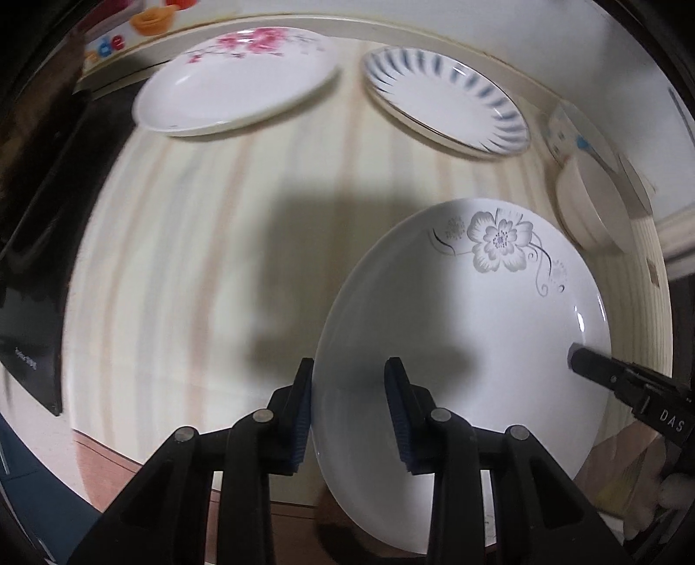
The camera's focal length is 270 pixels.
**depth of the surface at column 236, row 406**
18.6 centimeters

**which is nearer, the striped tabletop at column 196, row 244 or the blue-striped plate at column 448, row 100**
The striped tabletop

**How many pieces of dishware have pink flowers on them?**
Just one.

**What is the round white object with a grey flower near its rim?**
It is a large plate.

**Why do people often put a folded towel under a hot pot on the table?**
It protects the table from being damaged by the heat.

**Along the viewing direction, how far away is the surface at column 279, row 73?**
26.1 centimeters

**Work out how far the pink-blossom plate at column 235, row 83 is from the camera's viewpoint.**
25.0 centimeters

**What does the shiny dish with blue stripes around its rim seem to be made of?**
Ceramic

